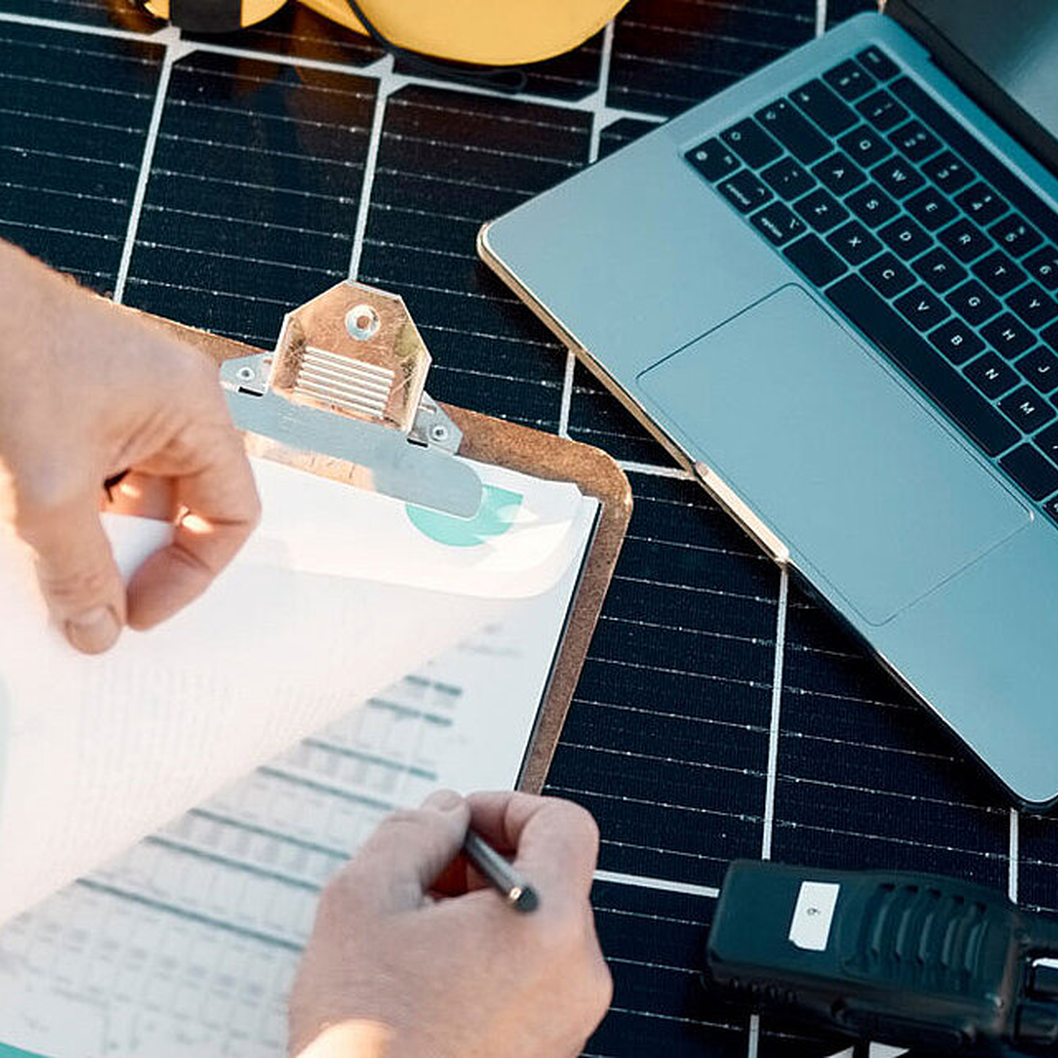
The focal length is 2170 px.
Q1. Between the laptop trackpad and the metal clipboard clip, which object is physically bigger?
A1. The laptop trackpad is physically larger.

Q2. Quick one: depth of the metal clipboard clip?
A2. About 80.4 cm from the camera.

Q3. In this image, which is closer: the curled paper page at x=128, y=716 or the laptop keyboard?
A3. The curled paper page, by the look of it.

